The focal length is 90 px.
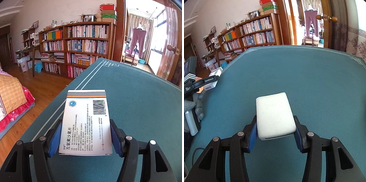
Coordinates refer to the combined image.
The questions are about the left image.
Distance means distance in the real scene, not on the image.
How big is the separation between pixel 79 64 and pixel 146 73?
132.1cm

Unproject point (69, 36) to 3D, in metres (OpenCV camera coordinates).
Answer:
(-0.359, -0.983, 1.295)

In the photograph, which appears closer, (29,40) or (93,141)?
(93,141)

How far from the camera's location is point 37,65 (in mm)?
1983

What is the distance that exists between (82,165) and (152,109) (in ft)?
0.701

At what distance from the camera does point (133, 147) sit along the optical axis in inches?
2.31

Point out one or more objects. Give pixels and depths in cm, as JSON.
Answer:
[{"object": "medicine box", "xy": [86, 123], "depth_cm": 10.5}, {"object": "green counter", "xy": [142, 98], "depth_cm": 21.9}]

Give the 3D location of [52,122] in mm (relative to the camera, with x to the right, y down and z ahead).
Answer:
(-76, 61, 151)

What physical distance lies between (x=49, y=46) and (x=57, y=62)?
46.1 cm

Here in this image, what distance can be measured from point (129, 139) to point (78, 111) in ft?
0.251

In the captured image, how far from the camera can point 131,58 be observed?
111.23 inches

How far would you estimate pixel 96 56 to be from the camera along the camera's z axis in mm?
1312

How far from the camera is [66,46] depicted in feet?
4.610

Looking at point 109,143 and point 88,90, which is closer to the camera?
point 109,143

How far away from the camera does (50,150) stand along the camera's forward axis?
2.29 inches

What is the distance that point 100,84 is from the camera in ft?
0.849

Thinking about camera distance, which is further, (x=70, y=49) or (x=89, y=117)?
(x=70, y=49)

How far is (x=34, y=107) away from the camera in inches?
41.43
